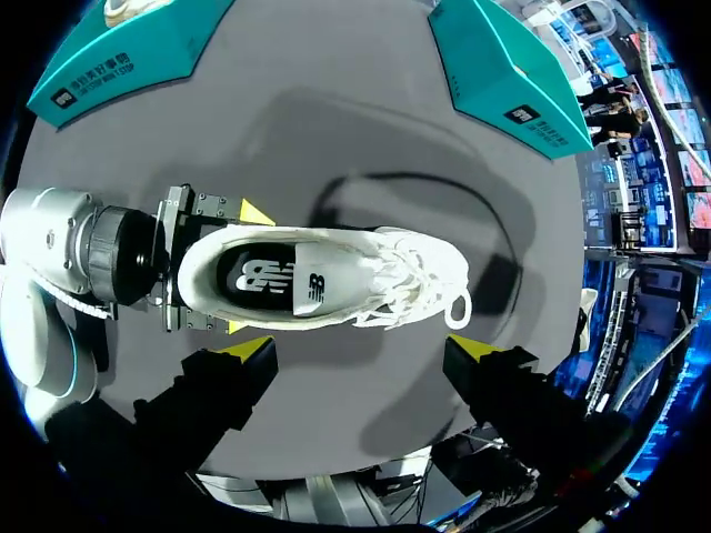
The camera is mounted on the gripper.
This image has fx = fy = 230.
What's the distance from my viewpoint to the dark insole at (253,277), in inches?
7.6
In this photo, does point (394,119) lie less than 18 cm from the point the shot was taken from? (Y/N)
N
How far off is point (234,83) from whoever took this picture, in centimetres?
21.0
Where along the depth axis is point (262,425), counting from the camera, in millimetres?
234
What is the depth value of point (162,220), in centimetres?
14.4
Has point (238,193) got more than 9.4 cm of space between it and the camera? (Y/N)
Y
